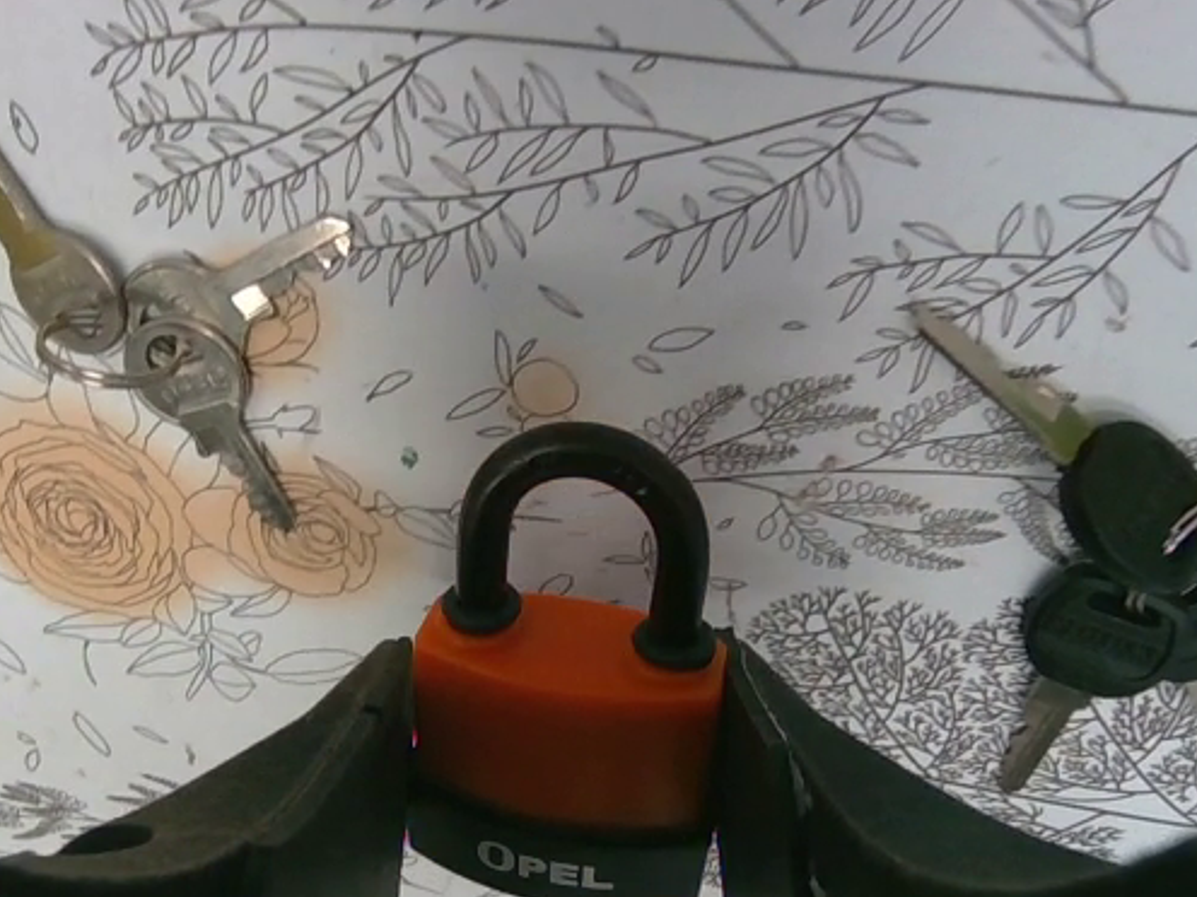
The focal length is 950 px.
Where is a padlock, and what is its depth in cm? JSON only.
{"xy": [568, 710], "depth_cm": 12.0}
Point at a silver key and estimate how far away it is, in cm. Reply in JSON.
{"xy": [203, 396], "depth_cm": 14.8}
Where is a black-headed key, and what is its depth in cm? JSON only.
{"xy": [1094, 647], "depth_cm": 15.1}
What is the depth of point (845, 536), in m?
0.153
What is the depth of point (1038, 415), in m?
0.133
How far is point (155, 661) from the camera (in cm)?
18.6
